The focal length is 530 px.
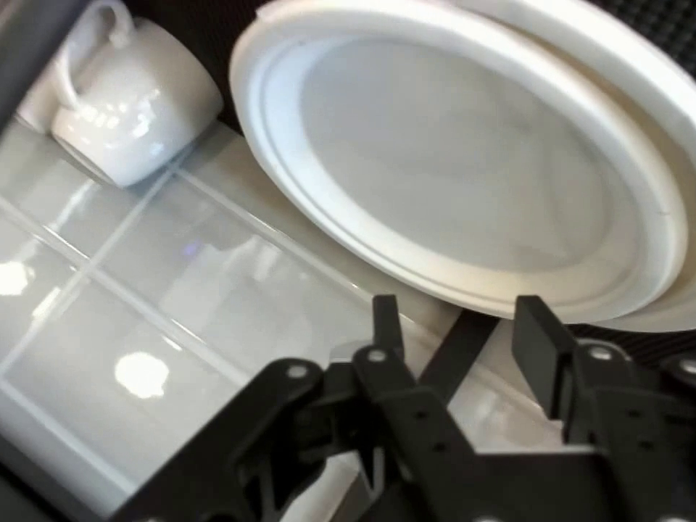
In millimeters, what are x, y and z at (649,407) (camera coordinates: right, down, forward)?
(55, 27, 96)

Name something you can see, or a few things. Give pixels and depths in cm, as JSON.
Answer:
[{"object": "round white plate", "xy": [460, 159], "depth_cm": 25.7}, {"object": "dark strip", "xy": [457, 354], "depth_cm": 37.7}, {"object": "tile wall", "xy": [242, 283], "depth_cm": 41.1}]

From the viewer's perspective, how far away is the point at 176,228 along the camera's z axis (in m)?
0.422

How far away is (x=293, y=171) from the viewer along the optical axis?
321 mm

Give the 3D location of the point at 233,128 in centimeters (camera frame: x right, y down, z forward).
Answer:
(-9.3, -10.8, 43.7)

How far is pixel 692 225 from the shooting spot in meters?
0.188

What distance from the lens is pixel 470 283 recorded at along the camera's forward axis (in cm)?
32.8

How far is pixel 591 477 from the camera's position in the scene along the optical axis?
0.087m

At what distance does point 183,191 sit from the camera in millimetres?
429

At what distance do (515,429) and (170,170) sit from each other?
33.1 cm

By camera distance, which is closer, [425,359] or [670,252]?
[670,252]

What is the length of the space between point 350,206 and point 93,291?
214 millimetres

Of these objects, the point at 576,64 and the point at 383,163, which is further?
the point at 383,163

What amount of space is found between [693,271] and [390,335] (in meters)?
0.144

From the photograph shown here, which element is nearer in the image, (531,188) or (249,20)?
(531,188)

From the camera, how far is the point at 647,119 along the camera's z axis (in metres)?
0.157

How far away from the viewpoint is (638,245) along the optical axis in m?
0.214

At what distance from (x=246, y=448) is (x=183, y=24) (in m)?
0.317
